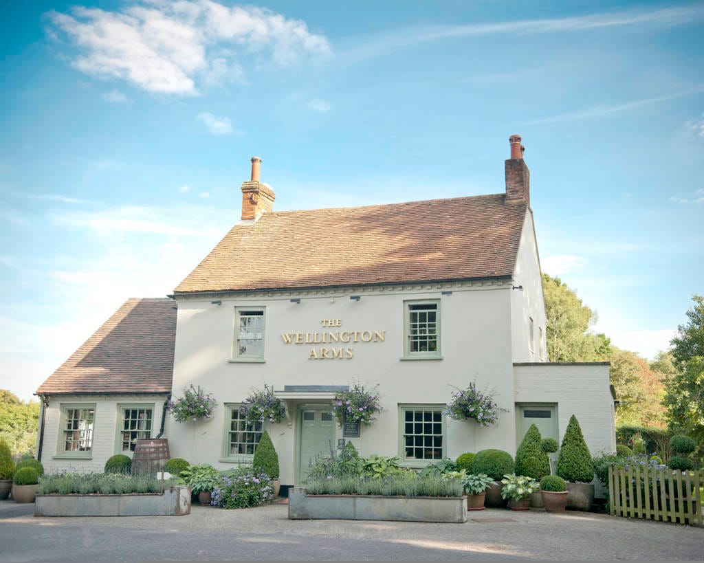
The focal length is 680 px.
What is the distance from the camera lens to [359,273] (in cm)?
1973

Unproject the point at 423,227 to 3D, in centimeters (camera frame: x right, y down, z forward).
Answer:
(226, -168, 2134)

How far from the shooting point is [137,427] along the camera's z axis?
21.0 m

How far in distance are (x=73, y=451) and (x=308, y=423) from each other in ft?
25.4

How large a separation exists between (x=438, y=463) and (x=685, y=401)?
16670mm

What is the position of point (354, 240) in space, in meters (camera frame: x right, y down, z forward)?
(0.08, -1.31, 21.64)

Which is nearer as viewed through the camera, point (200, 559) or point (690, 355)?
point (200, 559)

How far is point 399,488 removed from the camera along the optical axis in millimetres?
13680

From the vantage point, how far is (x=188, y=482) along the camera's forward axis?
58.6 ft

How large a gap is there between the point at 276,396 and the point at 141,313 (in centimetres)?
817

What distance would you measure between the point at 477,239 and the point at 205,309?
27.9ft

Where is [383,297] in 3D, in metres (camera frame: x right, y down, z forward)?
(0.88, 0.46, 19.11)

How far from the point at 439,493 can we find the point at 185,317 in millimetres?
10727

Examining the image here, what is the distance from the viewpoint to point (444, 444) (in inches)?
701

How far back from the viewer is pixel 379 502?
13602mm

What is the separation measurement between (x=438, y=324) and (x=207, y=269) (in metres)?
8.01

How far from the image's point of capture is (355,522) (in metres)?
13.4

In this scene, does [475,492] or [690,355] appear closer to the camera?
[475,492]

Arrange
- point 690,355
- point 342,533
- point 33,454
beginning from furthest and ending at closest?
point 690,355, point 33,454, point 342,533

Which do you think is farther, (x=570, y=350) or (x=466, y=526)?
(x=570, y=350)

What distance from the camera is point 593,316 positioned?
47062mm

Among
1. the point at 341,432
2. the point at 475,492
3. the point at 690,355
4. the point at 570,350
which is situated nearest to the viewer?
the point at 475,492

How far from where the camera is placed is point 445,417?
1798cm
